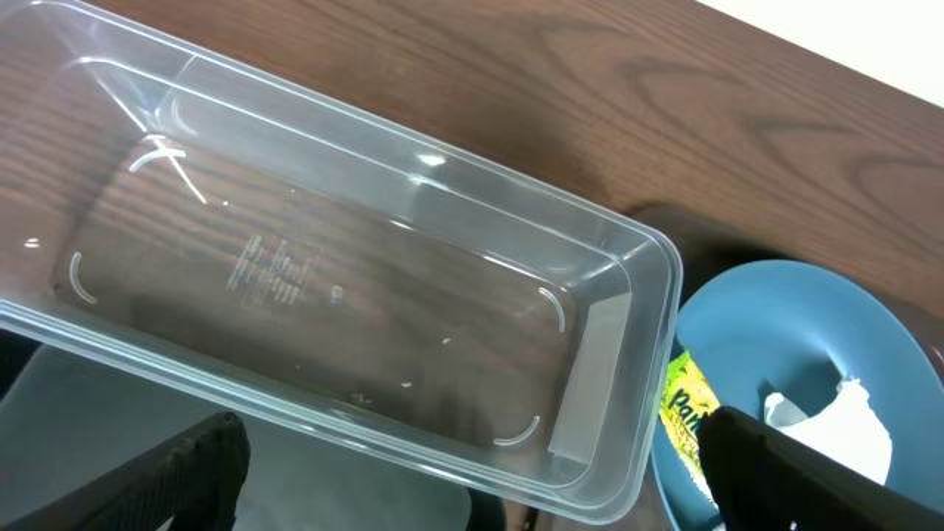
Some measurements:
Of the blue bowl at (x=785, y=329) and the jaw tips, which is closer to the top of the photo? the blue bowl at (x=785, y=329)
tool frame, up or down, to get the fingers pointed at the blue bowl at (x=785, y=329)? down
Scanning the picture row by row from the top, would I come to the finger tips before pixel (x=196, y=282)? no
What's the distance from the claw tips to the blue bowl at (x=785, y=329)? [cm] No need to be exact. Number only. 31
